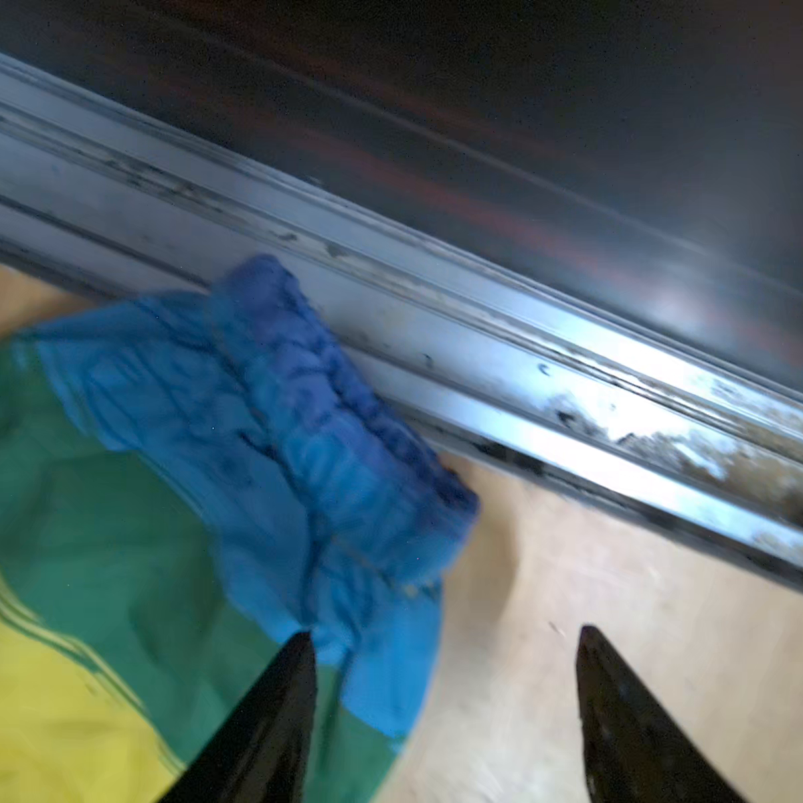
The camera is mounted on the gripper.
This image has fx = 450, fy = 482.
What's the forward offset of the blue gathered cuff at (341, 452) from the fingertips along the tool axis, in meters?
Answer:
Approximately 0.032 meters.
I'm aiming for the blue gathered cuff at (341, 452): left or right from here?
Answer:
Looks like left.
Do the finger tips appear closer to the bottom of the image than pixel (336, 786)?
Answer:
No.
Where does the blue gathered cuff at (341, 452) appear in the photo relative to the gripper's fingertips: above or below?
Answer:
In the photo, the blue gathered cuff at (341, 452) is above the gripper's fingertips.
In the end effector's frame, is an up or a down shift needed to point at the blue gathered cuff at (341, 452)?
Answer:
Go up.
